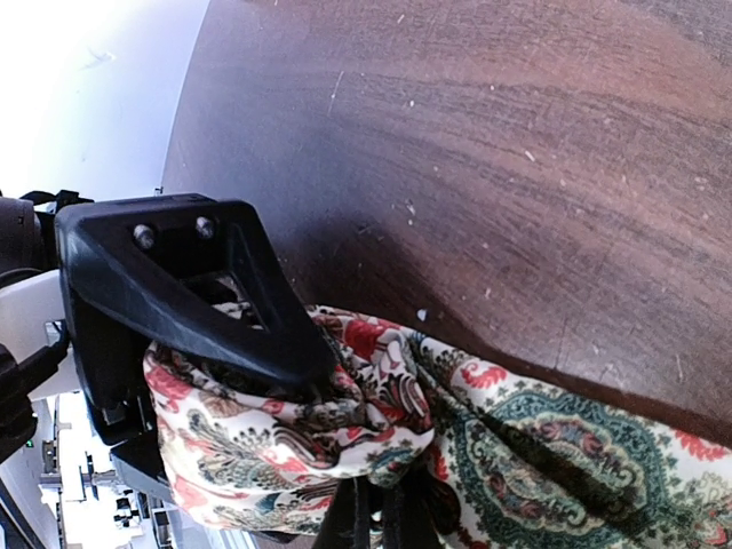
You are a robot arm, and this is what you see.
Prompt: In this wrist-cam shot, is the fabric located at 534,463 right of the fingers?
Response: yes

